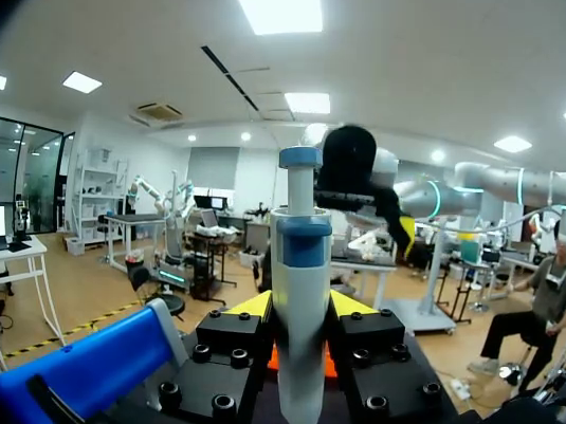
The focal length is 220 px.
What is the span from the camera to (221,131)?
4381 mm

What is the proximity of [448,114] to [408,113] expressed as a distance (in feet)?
1.99

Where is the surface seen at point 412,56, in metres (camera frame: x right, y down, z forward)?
(1.176, -1.462, 1.463)

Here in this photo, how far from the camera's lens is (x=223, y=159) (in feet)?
18.66

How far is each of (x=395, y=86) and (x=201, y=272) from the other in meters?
3.24

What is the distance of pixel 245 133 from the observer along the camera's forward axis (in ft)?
14.58

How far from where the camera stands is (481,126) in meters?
2.19

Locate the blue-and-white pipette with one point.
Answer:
[299, 305]

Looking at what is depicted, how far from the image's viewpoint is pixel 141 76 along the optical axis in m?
2.07

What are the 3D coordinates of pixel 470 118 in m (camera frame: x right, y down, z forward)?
(2.644, -1.337, 2.163)

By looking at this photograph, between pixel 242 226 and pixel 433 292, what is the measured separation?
4.42 metres

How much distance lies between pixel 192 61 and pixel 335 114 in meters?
2.30

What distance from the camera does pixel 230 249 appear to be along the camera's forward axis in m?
5.00

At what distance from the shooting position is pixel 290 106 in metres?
3.08

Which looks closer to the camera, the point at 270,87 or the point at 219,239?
the point at 219,239

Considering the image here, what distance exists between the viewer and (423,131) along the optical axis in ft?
10.24

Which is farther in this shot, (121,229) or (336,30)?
(121,229)

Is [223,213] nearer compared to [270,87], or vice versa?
[270,87]
